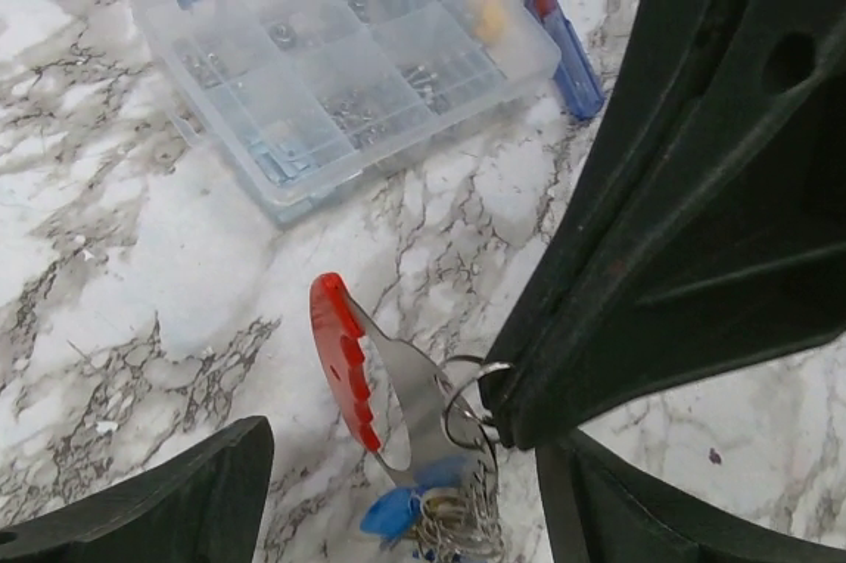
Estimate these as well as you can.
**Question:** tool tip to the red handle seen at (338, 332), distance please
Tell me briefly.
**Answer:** Close to 4.2 centimeters.

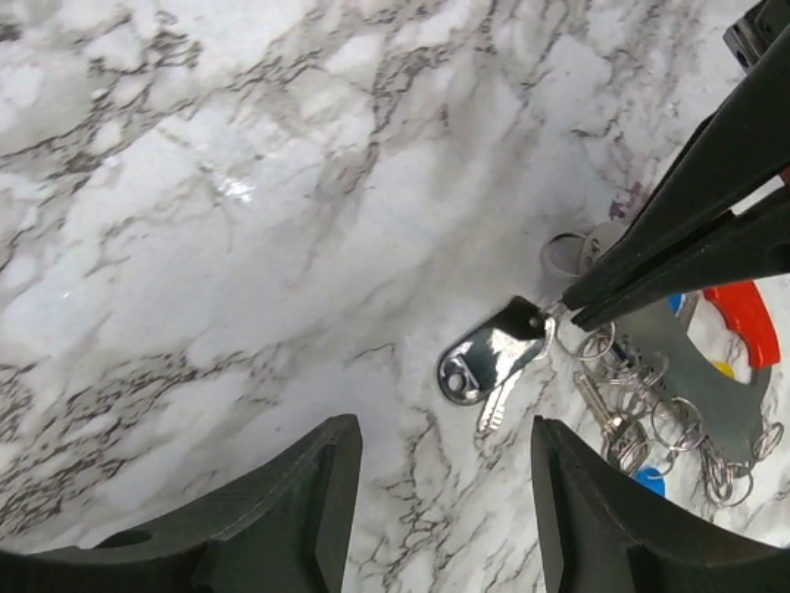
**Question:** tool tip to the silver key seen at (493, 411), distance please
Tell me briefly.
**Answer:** Close to 6.6 centimeters.

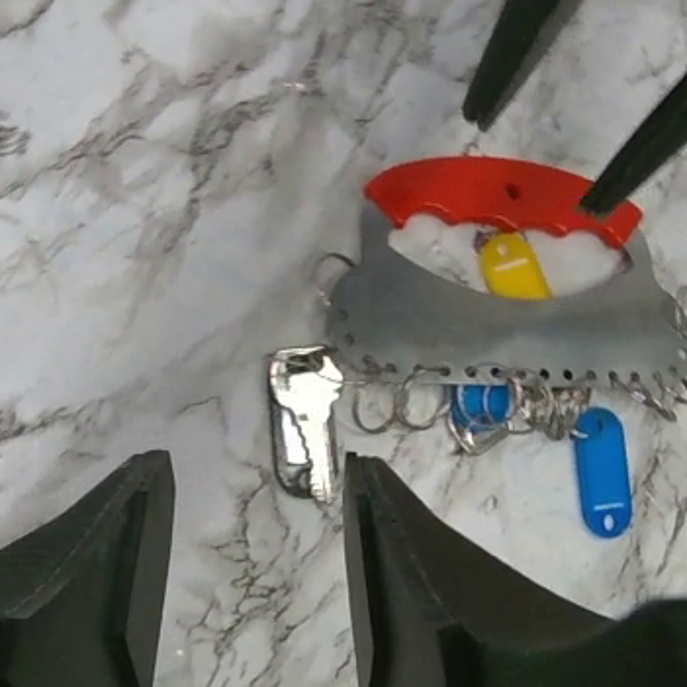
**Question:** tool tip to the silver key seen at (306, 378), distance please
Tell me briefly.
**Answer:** Close to 11.3 centimeters.

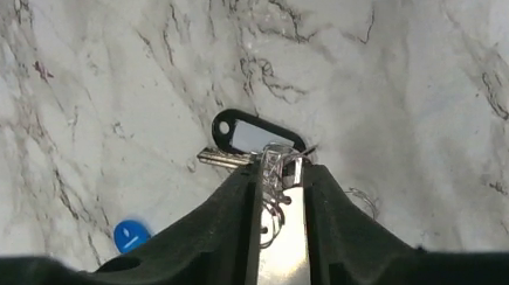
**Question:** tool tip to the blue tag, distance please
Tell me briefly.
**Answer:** Close to 13.2 centimeters.

